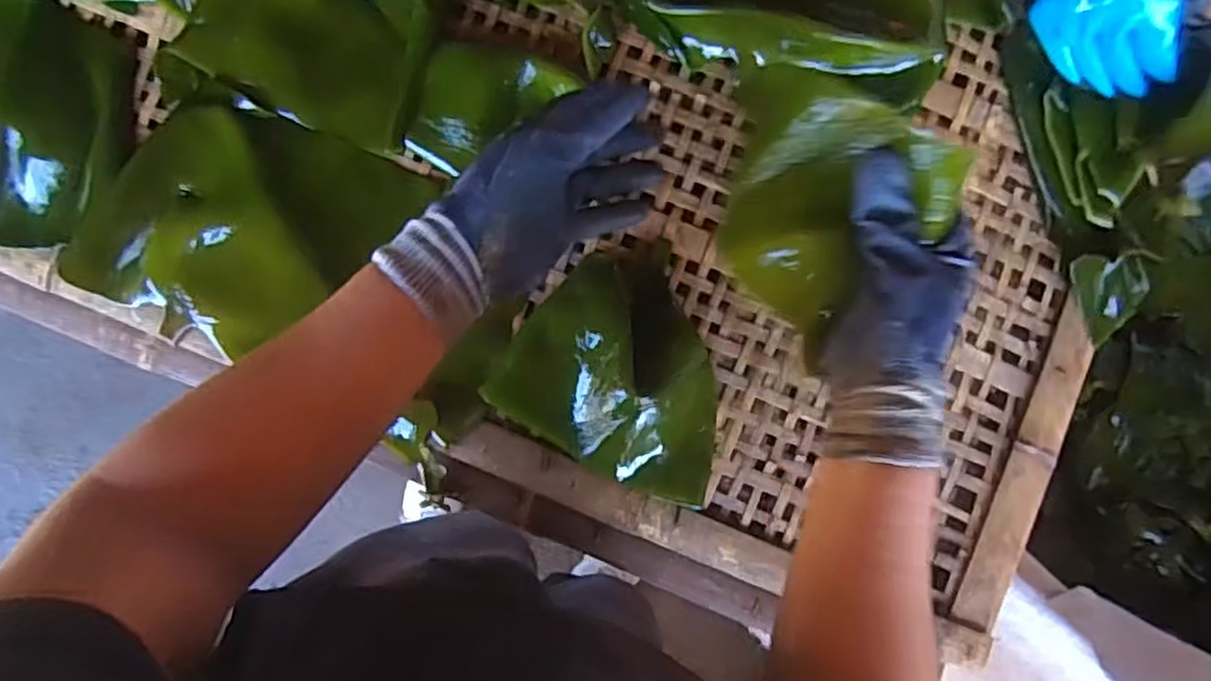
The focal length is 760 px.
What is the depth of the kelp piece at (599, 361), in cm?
57.4
